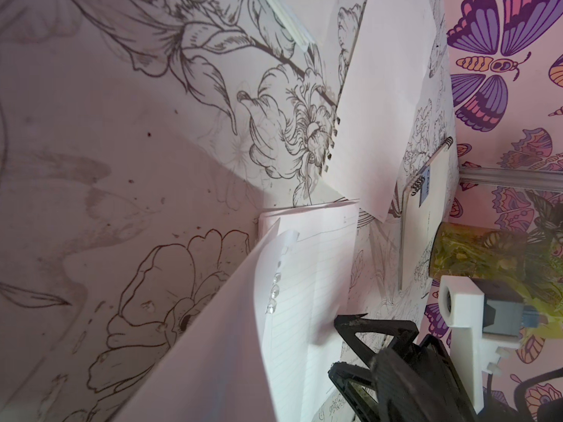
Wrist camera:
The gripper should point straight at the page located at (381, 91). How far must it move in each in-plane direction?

0.09 m right and 0.08 m up

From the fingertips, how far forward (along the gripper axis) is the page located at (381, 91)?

~0.22 m

